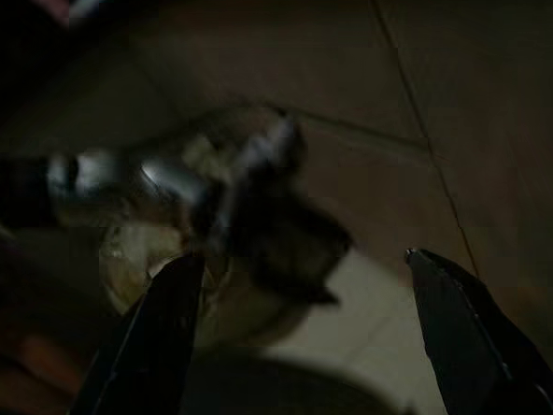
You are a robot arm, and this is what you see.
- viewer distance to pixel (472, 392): 7.5 cm
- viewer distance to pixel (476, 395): 7.3 cm
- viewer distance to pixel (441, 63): 23.9 cm
